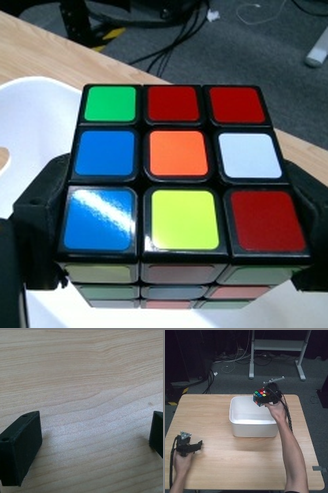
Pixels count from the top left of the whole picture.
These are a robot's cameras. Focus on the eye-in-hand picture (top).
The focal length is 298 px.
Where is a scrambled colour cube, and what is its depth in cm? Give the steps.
Position in the image: (177, 175)
Edge pixels: (66, 196), (294, 196)
Size in the image = 294 - 66 = 228 px
Physical size ~ 6.2 cm
Depth = focal length * physical size / size in the image = 298 * 6.2 / 228 = 8.1 cm
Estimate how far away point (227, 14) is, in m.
1.52
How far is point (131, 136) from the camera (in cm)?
9.1
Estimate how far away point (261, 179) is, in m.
0.08
